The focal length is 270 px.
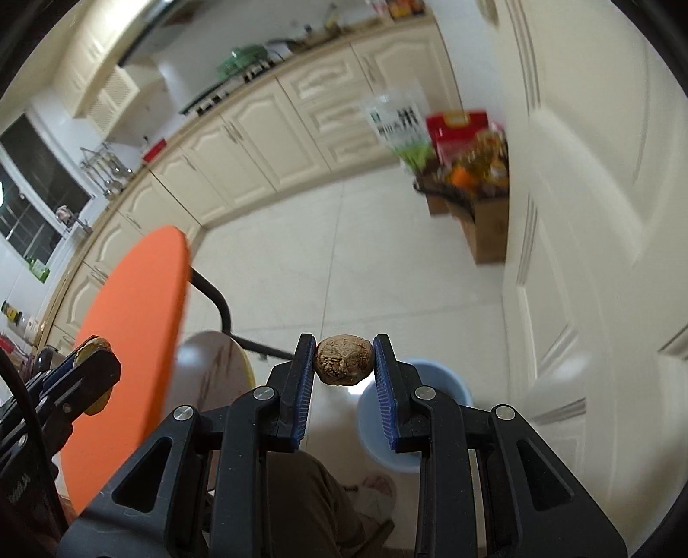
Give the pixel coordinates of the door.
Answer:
(603, 214)

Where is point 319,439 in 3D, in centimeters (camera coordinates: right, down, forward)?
(-8.0, 53.4, 76.8)

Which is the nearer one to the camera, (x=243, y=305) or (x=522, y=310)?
(x=522, y=310)

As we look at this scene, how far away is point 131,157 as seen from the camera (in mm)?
1715

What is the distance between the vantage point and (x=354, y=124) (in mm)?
1233

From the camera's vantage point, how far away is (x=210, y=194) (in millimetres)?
1679

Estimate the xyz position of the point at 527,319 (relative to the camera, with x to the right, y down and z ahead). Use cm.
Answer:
(40.4, 9.0, 48.2)

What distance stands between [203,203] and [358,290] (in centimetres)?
144.7

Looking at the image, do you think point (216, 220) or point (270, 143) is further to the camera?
point (216, 220)

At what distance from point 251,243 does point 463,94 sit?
1.456 m

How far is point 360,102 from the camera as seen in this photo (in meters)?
1.111

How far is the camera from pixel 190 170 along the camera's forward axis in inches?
58.83

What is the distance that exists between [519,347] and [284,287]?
100.7 centimetres

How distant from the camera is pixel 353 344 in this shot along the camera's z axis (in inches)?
4.35

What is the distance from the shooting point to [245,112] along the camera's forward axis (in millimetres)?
1186

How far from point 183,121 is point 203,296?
151.1 cm

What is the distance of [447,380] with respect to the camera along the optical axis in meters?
0.558

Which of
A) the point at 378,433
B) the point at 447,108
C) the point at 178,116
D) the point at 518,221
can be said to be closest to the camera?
the point at 518,221
